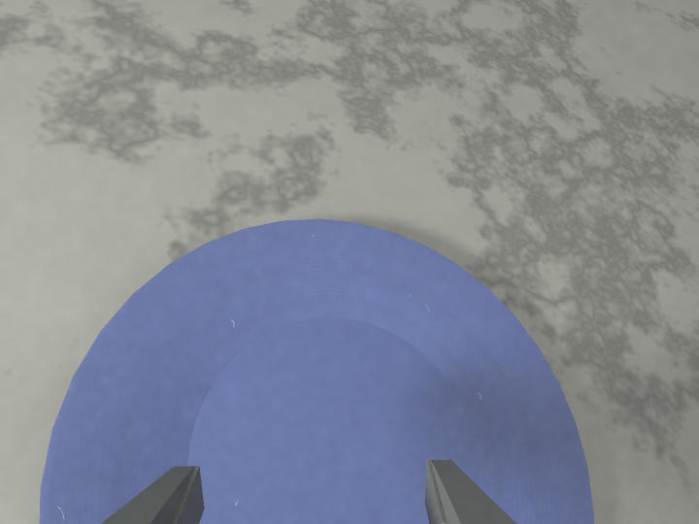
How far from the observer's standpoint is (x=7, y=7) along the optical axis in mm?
313

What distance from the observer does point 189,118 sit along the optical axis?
312mm

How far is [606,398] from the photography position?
0.979ft

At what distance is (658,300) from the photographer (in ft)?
1.146

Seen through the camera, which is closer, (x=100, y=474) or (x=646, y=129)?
(x=100, y=474)

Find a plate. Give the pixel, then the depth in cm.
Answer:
[315,388], 24.9 cm

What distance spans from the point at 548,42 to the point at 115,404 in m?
0.462

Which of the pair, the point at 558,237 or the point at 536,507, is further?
the point at 558,237

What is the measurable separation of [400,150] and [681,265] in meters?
0.223

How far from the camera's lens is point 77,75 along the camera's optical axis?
11.96 inches

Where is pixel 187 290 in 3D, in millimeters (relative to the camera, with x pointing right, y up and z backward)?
(-76, -14, -242)

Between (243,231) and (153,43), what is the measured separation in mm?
163

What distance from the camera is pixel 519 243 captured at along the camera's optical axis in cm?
33.9

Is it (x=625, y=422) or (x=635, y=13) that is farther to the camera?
(x=635, y=13)

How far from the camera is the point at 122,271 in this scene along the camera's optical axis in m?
0.254

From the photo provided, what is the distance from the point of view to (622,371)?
0.312 meters

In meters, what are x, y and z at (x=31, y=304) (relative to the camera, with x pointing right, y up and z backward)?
(-0.146, -0.019, -0.235)

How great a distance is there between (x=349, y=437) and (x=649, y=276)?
25.1cm
